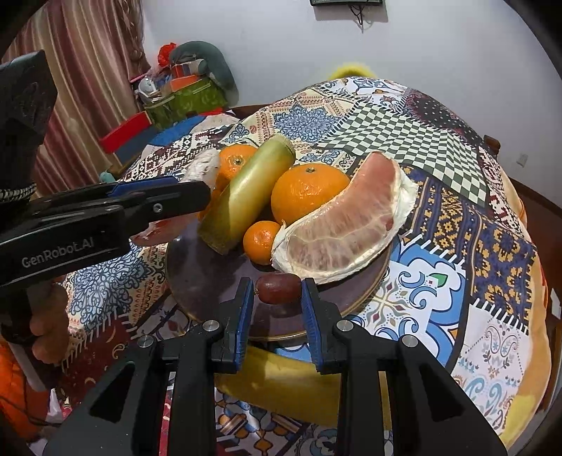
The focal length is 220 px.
Compared with the dark round plate at (197, 281), is the peeled pomelo segment at (344, 225) closer to the camera?
Answer: yes
What's the z-distance of the yellow fruit at (281, 379) from the camera in millimeters? Use a full sentence.
Answer: Seen from the camera, the yellow fruit at (281, 379) lies at a depth of 88 millimetres.
Quick one: the surface at (175, 59) or the surface at (129, 138), which is farther out from the camera? Use a full sentence.
Answer: When the surface at (129, 138) and the surface at (175, 59) are compared by camera distance, the farther is the surface at (175, 59).
Tell me how far into the scene the small tangerine at (262, 240) sits, measured from the camera. Use millimeters. Use a full sentence.
Answer: From the viewpoint of this photo, the small tangerine at (262, 240) is 157 millimetres away.
The dark red date at (279, 288) is how far from the camera in millimeters? Use a full sentence.
Answer: Seen from the camera, the dark red date at (279, 288) lies at a depth of 113 millimetres.
Which of the two, the surface at (253, 65) or the surface at (312, 168), is further from the camera? Use a full sentence.
Answer: Looking at the surface at (253, 65) and the surface at (312, 168), the one further back is the surface at (253, 65).
How far into the scene is the surface at (196, 288), counting from the camera in millimeters? Use a full sentence.
Answer: The picture puts the surface at (196, 288) at a depth of 159 millimetres.
